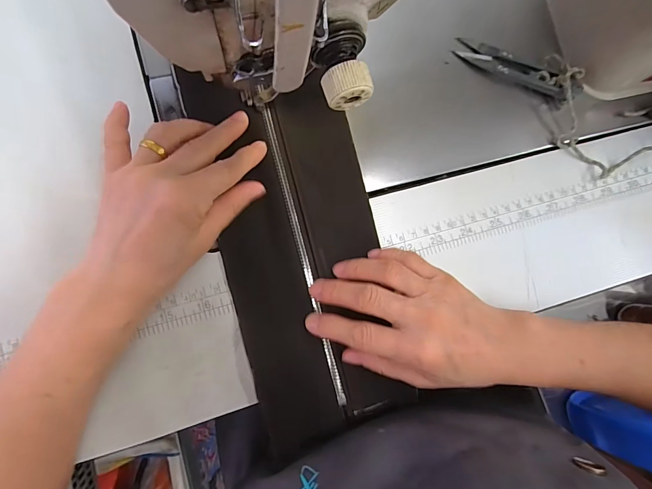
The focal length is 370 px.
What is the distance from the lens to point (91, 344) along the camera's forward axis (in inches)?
7.86

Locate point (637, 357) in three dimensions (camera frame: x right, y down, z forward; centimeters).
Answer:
(21.4, 7.7, 25.2)

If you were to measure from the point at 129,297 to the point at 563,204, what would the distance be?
320 mm

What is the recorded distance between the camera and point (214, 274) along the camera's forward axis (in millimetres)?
258

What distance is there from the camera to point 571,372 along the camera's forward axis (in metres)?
0.246

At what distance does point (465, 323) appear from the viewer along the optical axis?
0.769ft

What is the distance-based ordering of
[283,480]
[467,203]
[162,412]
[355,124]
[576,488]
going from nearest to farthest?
[576,488] < [283,480] < [162,412] < [467,203] < [355,124]

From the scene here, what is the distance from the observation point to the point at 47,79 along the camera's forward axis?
0.257 meters

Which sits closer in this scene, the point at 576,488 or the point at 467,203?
the point at 576,488

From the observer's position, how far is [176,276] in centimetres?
22.1

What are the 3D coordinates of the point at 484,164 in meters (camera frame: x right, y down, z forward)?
(0.126, -0.064, 0.292)

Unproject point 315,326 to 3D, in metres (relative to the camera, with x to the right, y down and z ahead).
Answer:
(-0.007, 0.057, 0.253)

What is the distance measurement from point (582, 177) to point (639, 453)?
38.6 cm

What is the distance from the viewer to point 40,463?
0.198 m

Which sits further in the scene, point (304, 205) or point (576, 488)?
point (304, 205)

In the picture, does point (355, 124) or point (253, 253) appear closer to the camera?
point (253, 253)

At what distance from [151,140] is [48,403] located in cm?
15.4

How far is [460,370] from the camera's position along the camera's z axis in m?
0.230

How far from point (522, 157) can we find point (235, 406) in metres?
0.288

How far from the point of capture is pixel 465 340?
0.231m

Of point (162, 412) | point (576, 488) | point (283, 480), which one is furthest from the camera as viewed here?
point (162, 412)

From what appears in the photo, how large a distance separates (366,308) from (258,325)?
0.261 ft

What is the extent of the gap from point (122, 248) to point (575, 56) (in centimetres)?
35.9
